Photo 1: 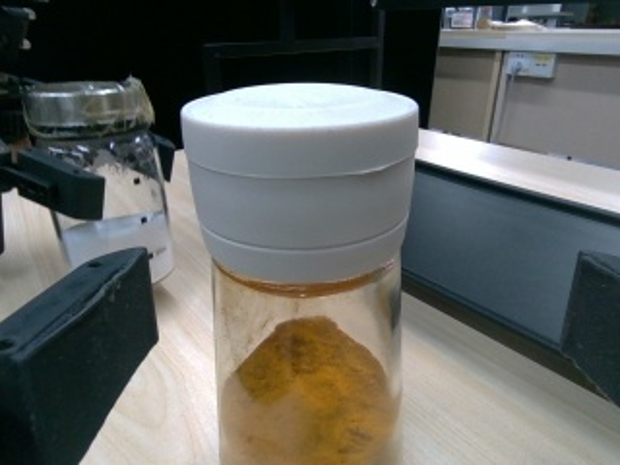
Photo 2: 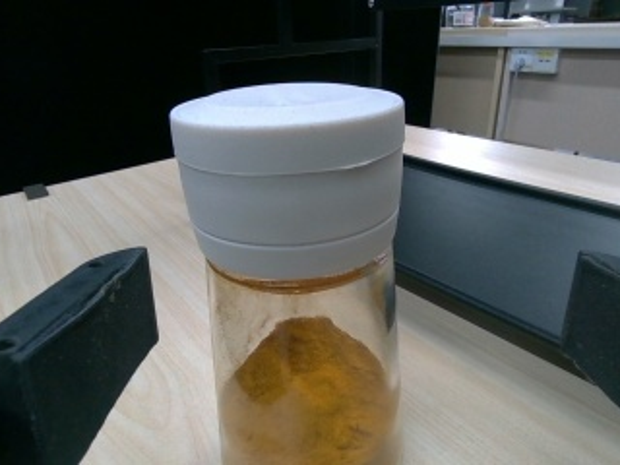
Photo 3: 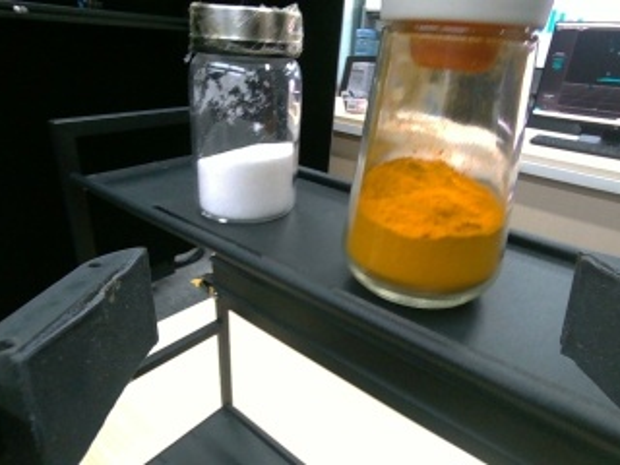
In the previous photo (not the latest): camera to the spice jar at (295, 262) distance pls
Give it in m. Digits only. 0.096
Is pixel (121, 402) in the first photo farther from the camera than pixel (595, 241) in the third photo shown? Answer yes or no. no
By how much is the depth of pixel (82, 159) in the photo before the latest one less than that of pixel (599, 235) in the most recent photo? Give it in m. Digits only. 0.249
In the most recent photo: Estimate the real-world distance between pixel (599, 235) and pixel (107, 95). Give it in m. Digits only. 1.594
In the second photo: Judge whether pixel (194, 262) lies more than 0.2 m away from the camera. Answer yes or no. yes
